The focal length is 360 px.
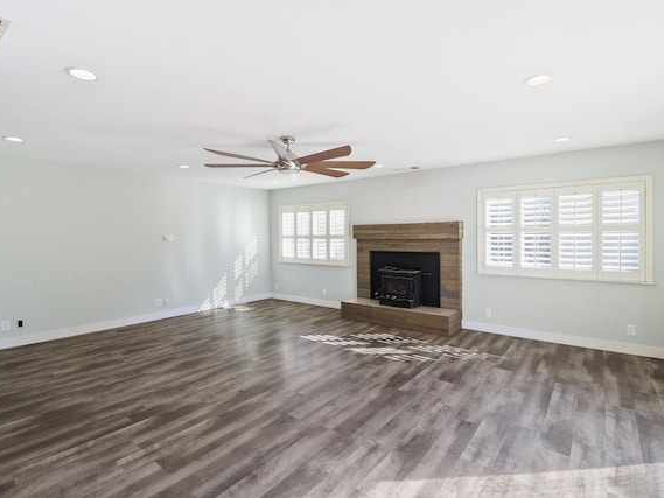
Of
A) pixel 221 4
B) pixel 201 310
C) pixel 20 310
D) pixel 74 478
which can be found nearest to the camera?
pixel 221 4

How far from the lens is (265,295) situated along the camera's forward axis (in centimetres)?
824

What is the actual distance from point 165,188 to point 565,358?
21.4 ft

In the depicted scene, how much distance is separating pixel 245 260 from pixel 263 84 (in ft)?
18.4

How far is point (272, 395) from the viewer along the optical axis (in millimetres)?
3257

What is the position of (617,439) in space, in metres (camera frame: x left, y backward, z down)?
(-2.02, -2.54, 1.34)

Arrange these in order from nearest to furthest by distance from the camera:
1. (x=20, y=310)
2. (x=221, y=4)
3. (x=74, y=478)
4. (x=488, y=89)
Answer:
(x=221, y=4) → (x=74, y=478) → (x=488, y=89) → (x=20, y=310)

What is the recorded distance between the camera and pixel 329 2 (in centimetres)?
167

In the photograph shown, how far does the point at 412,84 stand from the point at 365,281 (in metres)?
4.44

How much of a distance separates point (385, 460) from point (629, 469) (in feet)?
4.89

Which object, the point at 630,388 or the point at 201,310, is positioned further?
the point at 201,310

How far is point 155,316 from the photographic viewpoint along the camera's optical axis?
625 centimetres

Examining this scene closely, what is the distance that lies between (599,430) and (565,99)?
2.55 metres

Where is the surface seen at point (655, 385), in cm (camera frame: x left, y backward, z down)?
(-307, -343, 130)

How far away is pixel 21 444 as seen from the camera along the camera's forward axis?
2.49 metres

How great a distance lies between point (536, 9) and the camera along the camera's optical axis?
5.71ft

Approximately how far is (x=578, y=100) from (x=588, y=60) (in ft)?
2.59

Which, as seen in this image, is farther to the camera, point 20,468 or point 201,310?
point 201,310

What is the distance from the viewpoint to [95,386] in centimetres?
348

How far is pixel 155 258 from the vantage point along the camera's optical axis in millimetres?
6255

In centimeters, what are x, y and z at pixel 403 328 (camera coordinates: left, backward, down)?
(-111, -559, 124)

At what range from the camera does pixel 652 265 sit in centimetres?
415

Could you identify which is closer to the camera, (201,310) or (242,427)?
(242,427)
